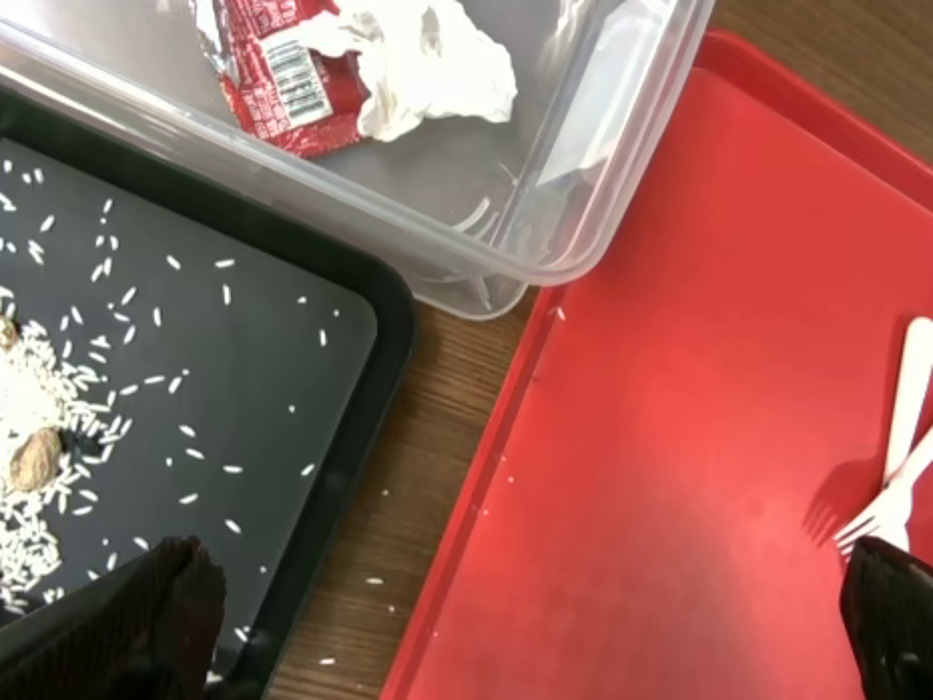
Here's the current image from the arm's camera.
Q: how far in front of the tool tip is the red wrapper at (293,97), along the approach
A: 18.8 centimeters along the approach axis.
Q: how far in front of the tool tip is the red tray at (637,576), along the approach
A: 15.5 centimeters along the approach axis.
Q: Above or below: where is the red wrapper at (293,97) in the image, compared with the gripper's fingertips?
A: The red wrapper at (293,97) appears above the gripper's fingertips in the image.
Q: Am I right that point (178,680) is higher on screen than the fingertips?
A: No.
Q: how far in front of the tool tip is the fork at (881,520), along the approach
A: 18.4 centimeters along the approach axis.
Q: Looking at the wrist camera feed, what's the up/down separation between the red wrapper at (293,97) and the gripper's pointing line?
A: The red wrapper at (293,97) is 4.7 centimeters up.
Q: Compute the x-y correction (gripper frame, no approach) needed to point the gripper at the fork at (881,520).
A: Shift 17.7 centimeters to the right and 15.3 centimeters down.
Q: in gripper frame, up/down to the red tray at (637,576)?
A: Estimate: 16.2 centimeters down.
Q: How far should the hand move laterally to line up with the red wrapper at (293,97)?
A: Approximately 9.0 centimeters to the left.
